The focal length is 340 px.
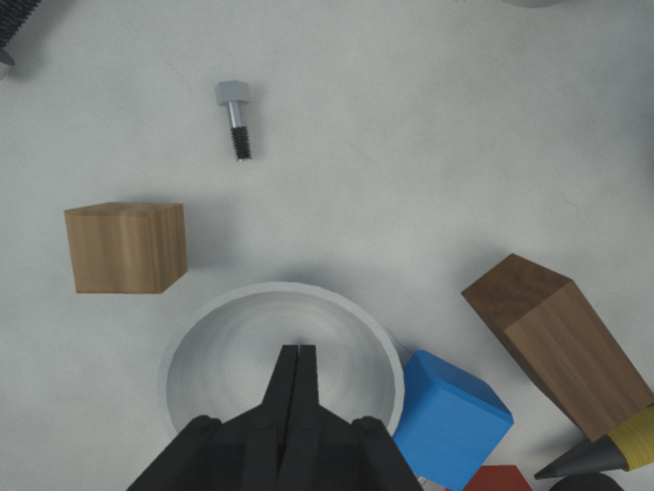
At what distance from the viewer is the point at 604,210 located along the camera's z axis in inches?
4.96

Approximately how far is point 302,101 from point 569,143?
3.72 inches

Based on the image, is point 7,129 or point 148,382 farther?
point 148,382

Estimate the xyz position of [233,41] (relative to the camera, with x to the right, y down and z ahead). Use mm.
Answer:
(-30, -65, 108)

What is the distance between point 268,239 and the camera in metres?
0.12

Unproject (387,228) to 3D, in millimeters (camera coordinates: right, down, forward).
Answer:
(22, -6, 124)

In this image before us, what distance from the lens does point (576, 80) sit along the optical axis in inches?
4.53

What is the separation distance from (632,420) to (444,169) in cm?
13.0

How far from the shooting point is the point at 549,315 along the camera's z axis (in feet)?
0.33

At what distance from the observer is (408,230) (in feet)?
0.41

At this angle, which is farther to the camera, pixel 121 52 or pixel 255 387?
pixel 255 387

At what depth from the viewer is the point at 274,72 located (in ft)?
0.36

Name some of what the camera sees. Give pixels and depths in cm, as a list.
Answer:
- cube (127, 247): 9.7 cm
- block (560, 344): 10.3 cm
- marker (609, 450): 13.6 cm
- charger (448, 421): 11.6 cm
- bowl (248, 345): 12.8 cm
- bolt (235, 109): 10.6 cm

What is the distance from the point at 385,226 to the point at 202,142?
0.07 metres

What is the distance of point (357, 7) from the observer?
0.11 m

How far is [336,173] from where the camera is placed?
119 millimetres

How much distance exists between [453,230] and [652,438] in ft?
0.37
